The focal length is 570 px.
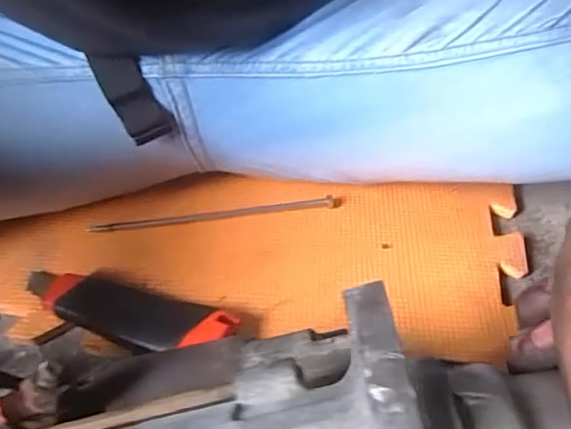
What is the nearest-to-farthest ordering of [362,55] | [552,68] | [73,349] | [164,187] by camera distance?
[552,68], [362,55], [73,349], [164,187]

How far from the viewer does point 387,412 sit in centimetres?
15.4

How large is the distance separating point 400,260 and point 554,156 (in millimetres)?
114

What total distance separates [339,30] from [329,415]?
0.227 metres

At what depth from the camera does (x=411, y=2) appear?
0.320 m

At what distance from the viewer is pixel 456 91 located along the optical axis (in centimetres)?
32.0

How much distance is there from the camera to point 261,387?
7.99 inches

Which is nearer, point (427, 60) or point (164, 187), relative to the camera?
point (427, 60)

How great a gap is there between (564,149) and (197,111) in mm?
218

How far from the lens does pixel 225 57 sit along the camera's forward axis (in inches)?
13.04

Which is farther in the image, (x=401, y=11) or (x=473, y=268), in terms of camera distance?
(x=473, y=268)

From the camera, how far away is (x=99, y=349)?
13.51 inches

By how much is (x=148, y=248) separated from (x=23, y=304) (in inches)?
3.50

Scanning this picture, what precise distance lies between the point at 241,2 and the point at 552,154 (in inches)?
7.85

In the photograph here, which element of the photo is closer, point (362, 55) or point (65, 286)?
point (362, 55)

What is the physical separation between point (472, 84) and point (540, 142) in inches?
2.19

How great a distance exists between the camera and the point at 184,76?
332 mm

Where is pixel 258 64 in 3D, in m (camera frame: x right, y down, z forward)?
(-0.015, -0.087, 0.330)

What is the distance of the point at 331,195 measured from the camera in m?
0.422

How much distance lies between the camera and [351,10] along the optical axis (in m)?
0.330

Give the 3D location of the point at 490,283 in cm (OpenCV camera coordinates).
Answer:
(13.2, 4.4, 36.5)

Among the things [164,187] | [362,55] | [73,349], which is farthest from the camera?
[164,187]

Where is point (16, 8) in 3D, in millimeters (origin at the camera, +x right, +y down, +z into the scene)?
(-136, -104, 288)
